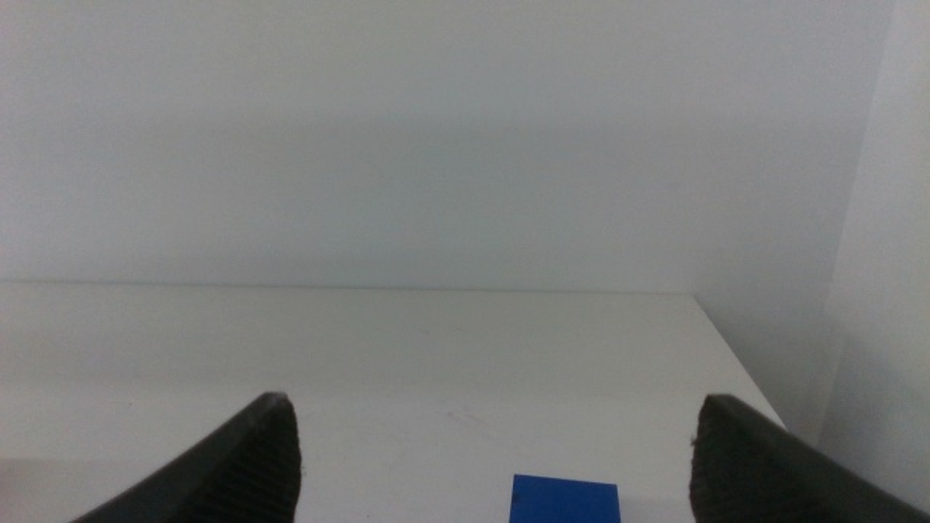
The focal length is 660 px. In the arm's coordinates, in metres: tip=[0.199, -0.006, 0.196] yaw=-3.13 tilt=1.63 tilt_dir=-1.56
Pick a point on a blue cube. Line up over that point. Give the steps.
Blue cube: pixel (565, 499)
Where the gripper would land: below the picture
Offset right in the picture ≈ 0.044 m
Offset up in the picture ≈ 0.177 m
Picture right, in the arm's axes = (cos(yaw), sin(yaw)) = (cos(-3.13), sin(-3.13)) = (-1.000, -0.012)
Picture up, in the arm's axes = (-sin(yaw), cos(yaw)) = (0.012, -1.000)
Move = offset right × picture right + offset up × picture up = 0.044 × (-1.000, -0.012) + 0.177 × (0.012, -1.000) = (-0.042, -0.178) m
New position = tip + move = (0.199, -0.006) + (-0.042, -0.178) = (0.157, -0.184) m
Length of the move = √((-0.042)² + (-0.178)²) = 0.183 m
Lined up to begin with (within 0.02 m)? 0.183 ≥ 0.02, so no
